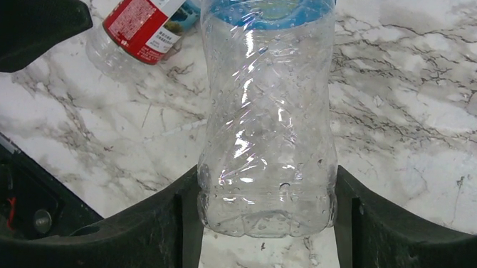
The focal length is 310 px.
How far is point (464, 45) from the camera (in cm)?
26.7
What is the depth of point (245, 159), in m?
0.107
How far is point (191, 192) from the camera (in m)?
0.116
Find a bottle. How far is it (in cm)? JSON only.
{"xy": [266, 175], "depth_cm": 10.6}
